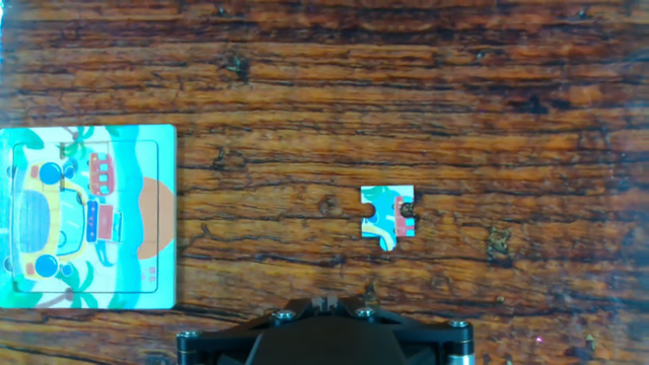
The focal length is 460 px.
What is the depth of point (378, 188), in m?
0.363
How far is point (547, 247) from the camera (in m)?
0.356
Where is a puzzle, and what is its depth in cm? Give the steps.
Location: (386, 226)
Edges: (387, 185), (389, 250)
Span in pixels = sqrt((389 - 387)^2 + (250 - 185)^2) = 65 px
Real span: about 5.1 cm
Depth = focal length * real span / span in pixels = 460 * 5.1 / 65 = 36.1 cm
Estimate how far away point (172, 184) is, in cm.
37.2
